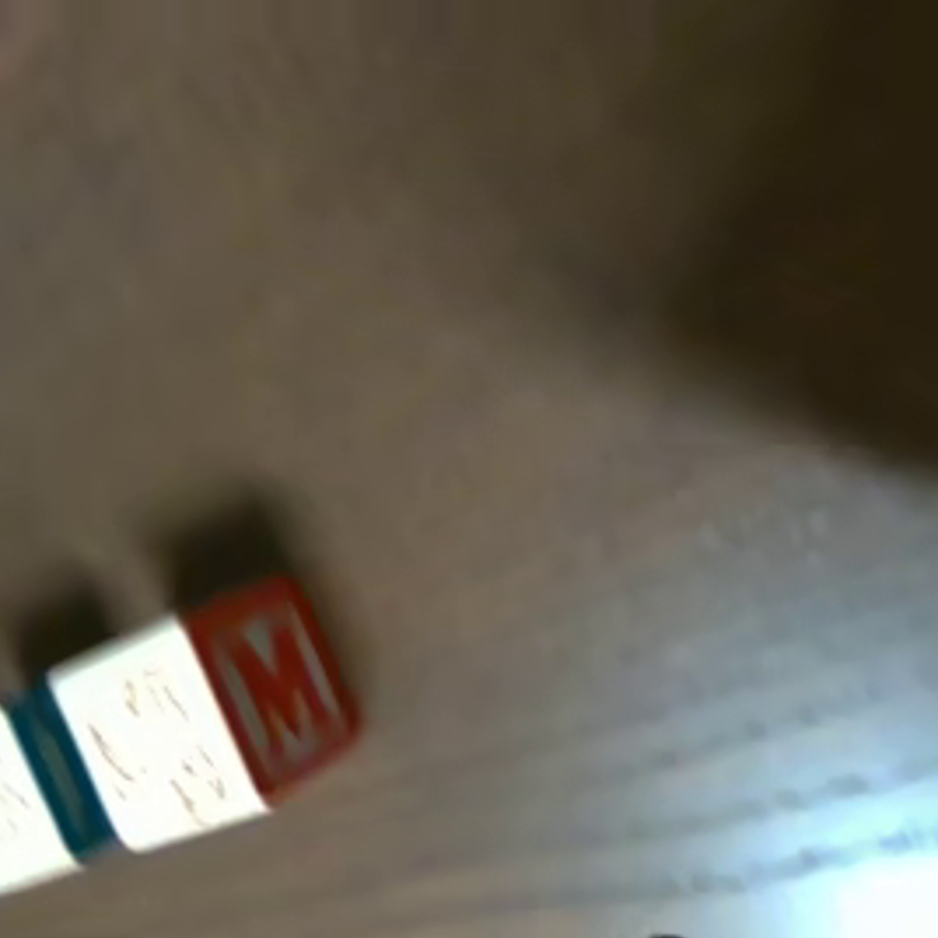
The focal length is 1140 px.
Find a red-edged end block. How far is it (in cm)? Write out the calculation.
Position in the image: (264, 645)
Endpoints: (237, 594), (318, 769)
Apparent size = sqrt((318 - 237)^2 + (769 - 594)^2) = 193 px
Real size: about 2.9 cm
Depth = focal length * real size / apparent size = 1140 * 2.9 / 193 = 17.1 cm
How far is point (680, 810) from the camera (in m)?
0.164
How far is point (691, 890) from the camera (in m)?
0.167
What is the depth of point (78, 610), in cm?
21.0
